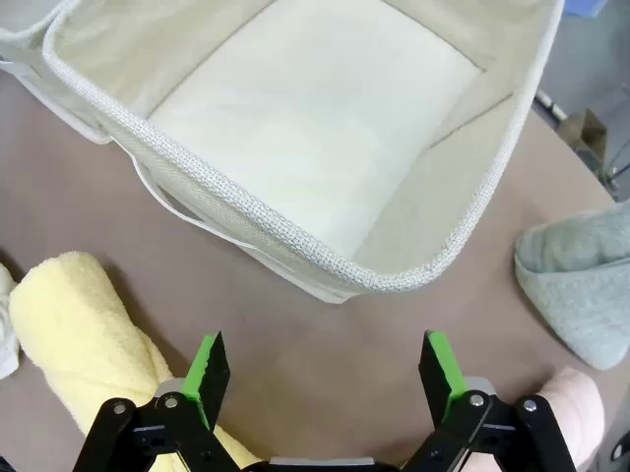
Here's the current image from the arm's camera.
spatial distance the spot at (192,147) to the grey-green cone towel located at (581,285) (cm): 30.4
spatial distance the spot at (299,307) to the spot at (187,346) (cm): 8.6
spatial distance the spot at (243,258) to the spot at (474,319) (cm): 18.9
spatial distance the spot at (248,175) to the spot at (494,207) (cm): 20.9
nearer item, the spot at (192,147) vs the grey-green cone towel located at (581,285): grey-green cone towel located at (581,285)
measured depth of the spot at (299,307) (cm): 25.1
